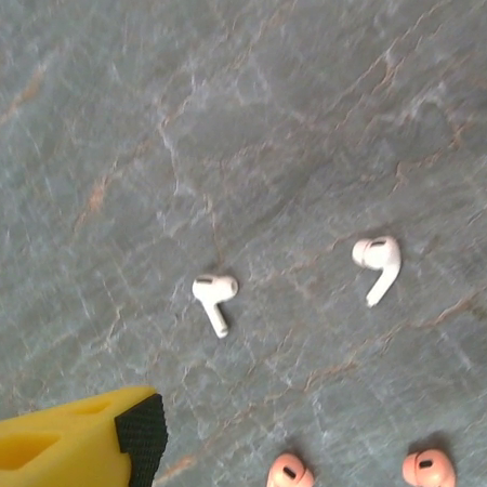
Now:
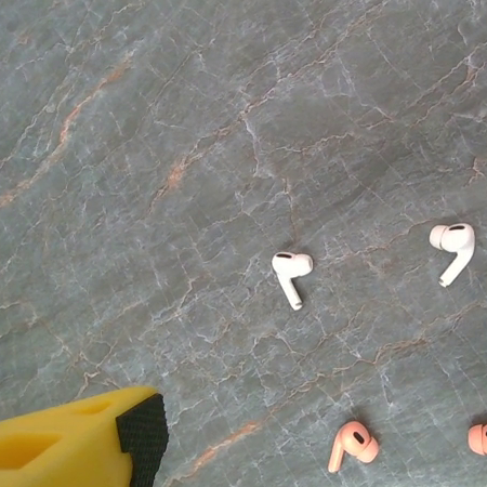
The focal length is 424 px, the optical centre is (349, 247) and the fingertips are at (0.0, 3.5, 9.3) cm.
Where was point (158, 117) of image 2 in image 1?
[75, 135]
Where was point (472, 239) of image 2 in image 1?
[396, 254]
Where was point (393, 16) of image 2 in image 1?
[307, 12]
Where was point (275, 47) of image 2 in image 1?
[188, 52]
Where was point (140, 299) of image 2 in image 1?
[69, 330]
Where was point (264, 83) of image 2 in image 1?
[179, 93]
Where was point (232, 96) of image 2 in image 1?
[148, 109]
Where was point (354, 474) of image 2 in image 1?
out of view
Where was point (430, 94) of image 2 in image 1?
[348, 96]
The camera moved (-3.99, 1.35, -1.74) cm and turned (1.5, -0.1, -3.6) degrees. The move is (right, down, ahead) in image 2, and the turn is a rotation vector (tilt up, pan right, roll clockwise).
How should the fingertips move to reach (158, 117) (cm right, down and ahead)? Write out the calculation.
Same point in image 1: (75, 135)
Lens distortion: small
With the camera's turn undone = (75, 135) rotated by (-1.5, 0.1, 3.6) degrees = (85, 130)
Disparity in x = 85 - 158 = -73 px
Pixels from centre = 85 - 349 = -264 px
Depth = (focal length · move right - pixels from centre · move ahead) / disparity = (424 · (-3.99) - (-264) · (-1.74)) / (-73) = (-1691.76 - 459.36) / (-73) = -2151.12 / (-73) = 29.5 cm
Right of the camera = (x - centre x) · depth / focal length = (158 - 349) · 29.5 / 424 = -13.3 cm
Down from the camera = (y - centre y) · depth / focal length = (117 - 247) · 29.5 / 424 = -9.0 cm
Offset = (right, down, depth) - fingertips = (-13.3, -9.0, 29.5) - (0.0, 3.5, 9.3) = (-13.3, -12.5, 20.2) cm
Would the fingertips close on that exact spot? no
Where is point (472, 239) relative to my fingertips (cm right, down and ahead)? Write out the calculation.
Same point in image 1: (396, 254)
Lens distortion: small
With the camera's turn undone = (396, 254) rotated by (-1.5, 0.1, 3.6) degrees = (396, 268)
Disparity in x = 396 - 472 = -76 px
Pixels from centre = 396 - 349 = 47 px
Depth = (focal length · move right - pixels from centre · move ahead) / disparity = (424 · (-3.99) - 47 · (-1.74)) / (-76) = (-1691.76 - (-81.78)) / (-76) = -1609.98 / (-76) = 21.2 cm
Right of the camera = (x - centre x) · depth / focal length = (472 - 349) · 21.2 / 424 = 6.1 cm
Down from the camera = (y - centre y) · depth / focal length = (239 - 247) · 21.2 / 424 = -0.4 cm
Offset = (right, down, depth) - fingertips = (6.1, -0.4, 21.2) - (0.0, 3.5, 9.3) = (6.1, -3.9, 11.9) cm
Would the fingertips close on that exact spot? no
